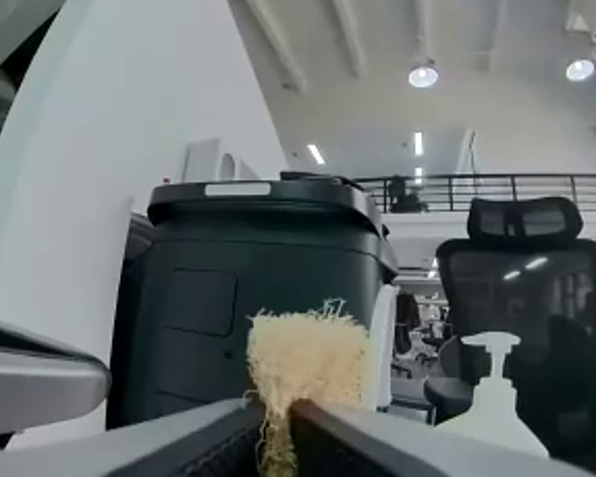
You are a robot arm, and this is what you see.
From where the picture was taken, the point at column 403, row 34 is about 15.8 feet away.
The point at column 320, row 133 is at a depth of 21.1 feet.
Of the point at column 457, row 102 and the point at column 44, row 374, the one farther from the camera is the point at column 457, row 102.
The estimated depth of the point at column 435, row 208 from the camera is 18.6 feet.
Of the two, the point at column 271, row 453 and the point at column 401, row 222, the farther is the point at column 401, row 222.
